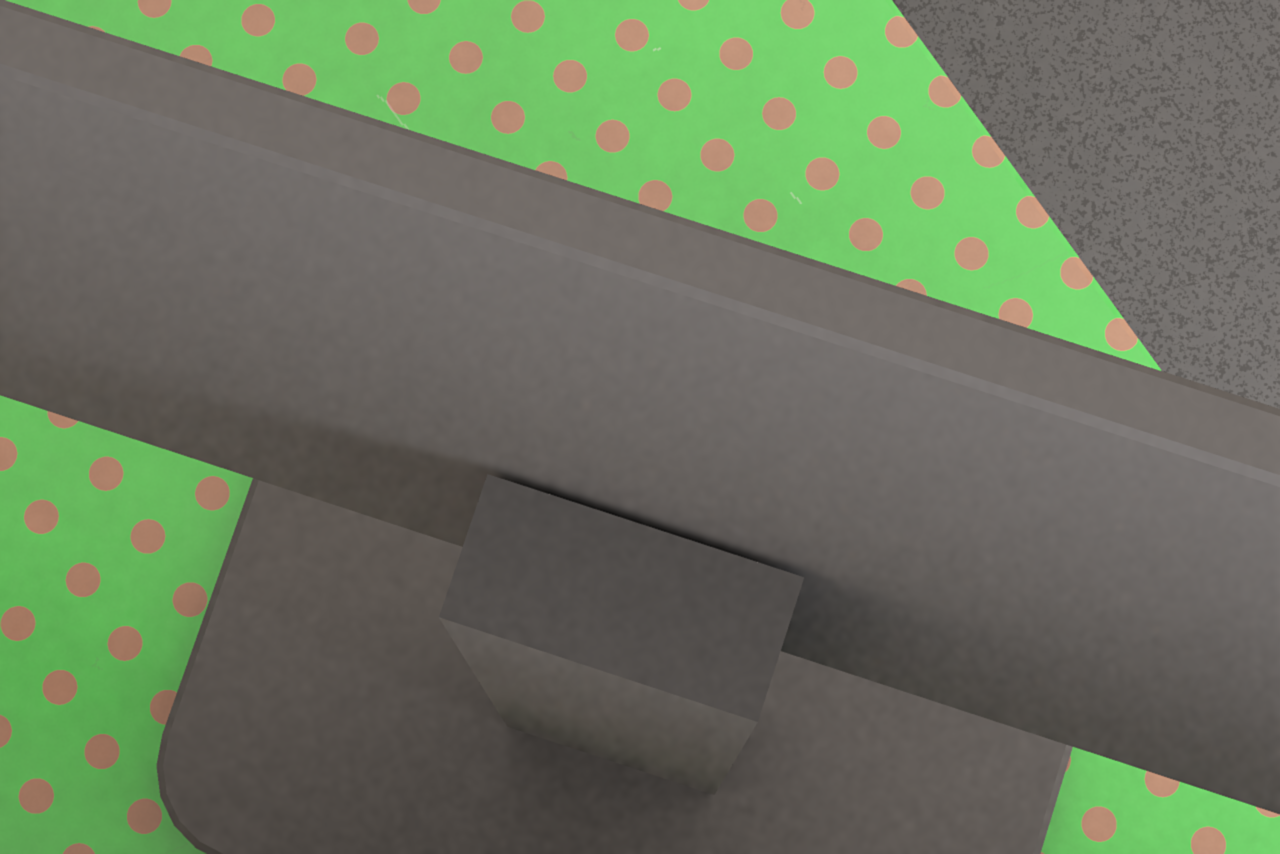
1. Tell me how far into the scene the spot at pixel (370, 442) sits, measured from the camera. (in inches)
About 20.4 inches.
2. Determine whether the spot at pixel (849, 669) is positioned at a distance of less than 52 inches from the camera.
Yes.
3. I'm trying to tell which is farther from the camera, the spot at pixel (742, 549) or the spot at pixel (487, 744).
The spot at pixel (487, 744).
